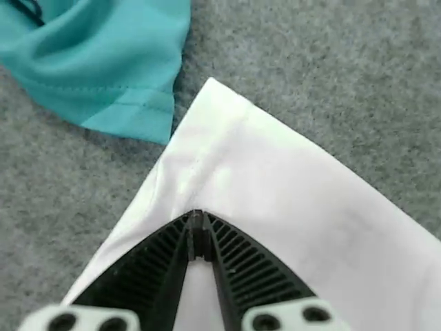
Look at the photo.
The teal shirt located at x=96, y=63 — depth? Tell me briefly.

Somewhere near 9.9 cm.

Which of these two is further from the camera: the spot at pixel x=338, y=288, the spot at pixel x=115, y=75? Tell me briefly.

Farther: the spot at pixel x=338, y=288

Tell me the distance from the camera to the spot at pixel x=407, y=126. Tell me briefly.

12.8 cm, roughly.

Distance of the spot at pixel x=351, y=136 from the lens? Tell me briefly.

12.6 cm or so.

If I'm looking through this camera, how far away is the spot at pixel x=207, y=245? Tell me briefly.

11.3 cm, roughly.

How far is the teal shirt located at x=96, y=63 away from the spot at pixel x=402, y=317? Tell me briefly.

Around 14.7 cm, point to point.

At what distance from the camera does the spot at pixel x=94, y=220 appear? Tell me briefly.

12.1 cm or so.

